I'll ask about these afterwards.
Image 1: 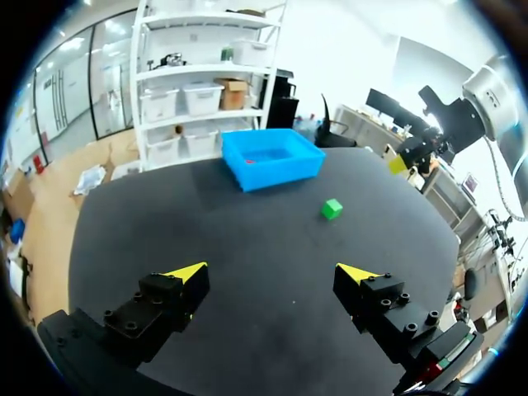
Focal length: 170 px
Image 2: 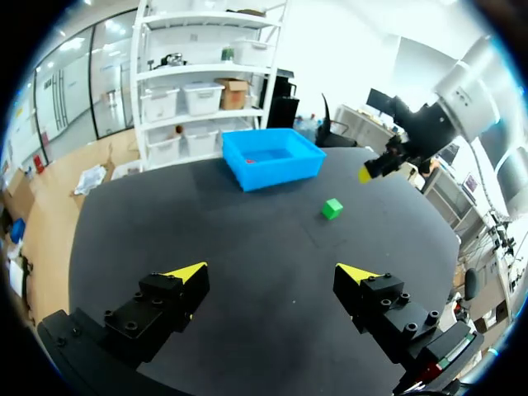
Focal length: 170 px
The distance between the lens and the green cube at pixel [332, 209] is 34.8 cm.
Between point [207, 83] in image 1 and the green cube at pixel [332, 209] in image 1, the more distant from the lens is point [207, 83] in image 1.
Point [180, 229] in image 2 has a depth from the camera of 27.7 cm.
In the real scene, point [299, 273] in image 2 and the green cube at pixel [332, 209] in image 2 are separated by 15.6 cm, point to point.
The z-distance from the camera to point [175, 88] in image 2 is 94.5 cm.
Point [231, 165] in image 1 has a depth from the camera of 40.3 cm.
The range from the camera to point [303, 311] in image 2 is 21.6 cm.
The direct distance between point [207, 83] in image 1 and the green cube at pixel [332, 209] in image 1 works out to 149.3 cm.
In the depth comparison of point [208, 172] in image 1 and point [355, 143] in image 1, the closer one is point [208, 172] in image 1.
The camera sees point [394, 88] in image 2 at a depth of 223.1 cm.
